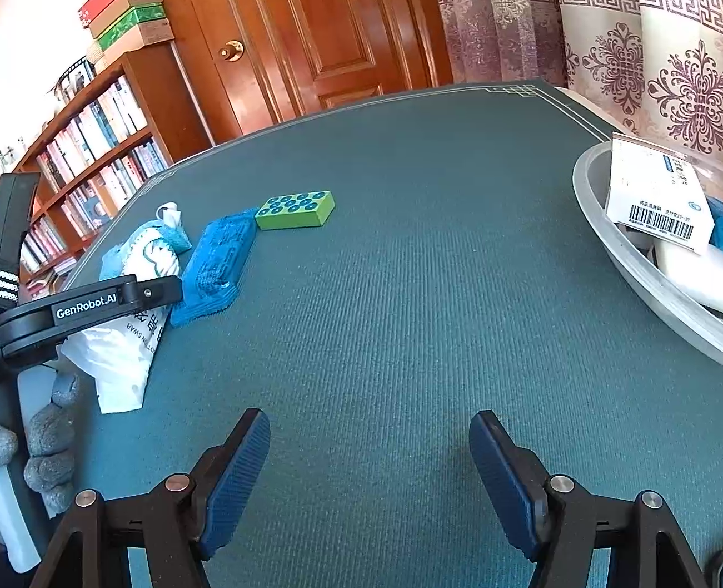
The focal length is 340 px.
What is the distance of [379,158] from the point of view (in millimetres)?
319

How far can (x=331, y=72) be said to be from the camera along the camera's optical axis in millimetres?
876

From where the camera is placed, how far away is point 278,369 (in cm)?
17.2

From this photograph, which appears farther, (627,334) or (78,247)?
(78,247)

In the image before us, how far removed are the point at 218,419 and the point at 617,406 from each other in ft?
0.628

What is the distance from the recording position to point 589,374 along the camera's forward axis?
12.3 centimetres

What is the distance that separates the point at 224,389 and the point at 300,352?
48 mm

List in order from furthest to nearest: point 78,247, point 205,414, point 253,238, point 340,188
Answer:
1. point 78,247
2. point 340,188
3. point 253,238
4. point 205,414

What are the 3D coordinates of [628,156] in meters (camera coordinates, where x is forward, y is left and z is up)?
(0.148, -0.160, 0.088)

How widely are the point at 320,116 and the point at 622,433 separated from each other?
1.802ft

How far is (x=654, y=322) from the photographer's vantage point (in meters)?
0.127

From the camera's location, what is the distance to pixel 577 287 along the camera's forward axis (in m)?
0.156

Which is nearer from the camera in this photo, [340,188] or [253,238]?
[253,238]

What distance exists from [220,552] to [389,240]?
201mm

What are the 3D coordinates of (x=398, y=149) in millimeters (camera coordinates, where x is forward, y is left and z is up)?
(323, -37, 147)

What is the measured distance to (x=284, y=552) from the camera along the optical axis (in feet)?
0.344

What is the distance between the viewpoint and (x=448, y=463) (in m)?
0.117

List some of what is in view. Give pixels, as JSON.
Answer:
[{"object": "clear bin", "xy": [649, 297]}]
